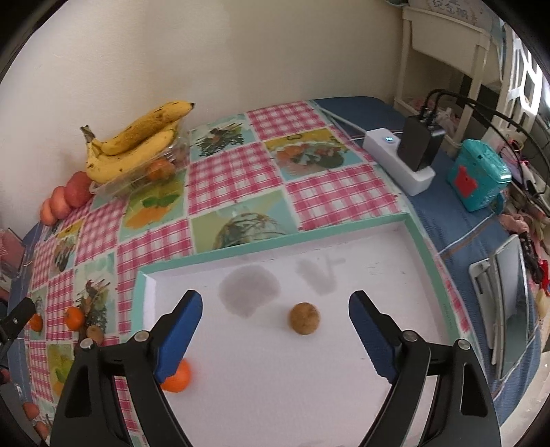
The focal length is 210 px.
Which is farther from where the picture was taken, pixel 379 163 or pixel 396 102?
pixel 396 102

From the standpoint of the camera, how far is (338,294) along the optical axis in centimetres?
18.6

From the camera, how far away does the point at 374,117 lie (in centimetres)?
34.6

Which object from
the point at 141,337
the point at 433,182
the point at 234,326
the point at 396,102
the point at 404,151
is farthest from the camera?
the point at 396,102

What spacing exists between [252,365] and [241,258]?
103 millimetres

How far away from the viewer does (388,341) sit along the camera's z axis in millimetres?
65

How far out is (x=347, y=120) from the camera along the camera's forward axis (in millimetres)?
339

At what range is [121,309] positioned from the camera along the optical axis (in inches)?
7.87

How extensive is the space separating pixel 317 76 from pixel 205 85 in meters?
0.236

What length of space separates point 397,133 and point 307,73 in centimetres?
22.5

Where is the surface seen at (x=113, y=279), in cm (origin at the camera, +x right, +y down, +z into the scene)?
(-21.9, 5.8, 22.2)

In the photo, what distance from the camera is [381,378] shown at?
13.9 centimetres

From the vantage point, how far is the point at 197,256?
192 mm

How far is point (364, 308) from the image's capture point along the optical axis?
3.51 inches

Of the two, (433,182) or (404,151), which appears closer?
(404,151)

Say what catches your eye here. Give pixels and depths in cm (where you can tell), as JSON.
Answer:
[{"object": "tablet", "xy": [505, 303]}, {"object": "white tray", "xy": [275, 241], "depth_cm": 19.4}, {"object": "power strip", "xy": [399, 162], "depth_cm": 23.3}, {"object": "teal box", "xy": [480, 179]}, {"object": "small brown fruit", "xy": [304, 318], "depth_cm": 15.7}]

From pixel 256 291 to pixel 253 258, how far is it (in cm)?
3.3

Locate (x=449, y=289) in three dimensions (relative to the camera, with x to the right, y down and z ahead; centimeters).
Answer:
(19.6, 5.9, 16.8)
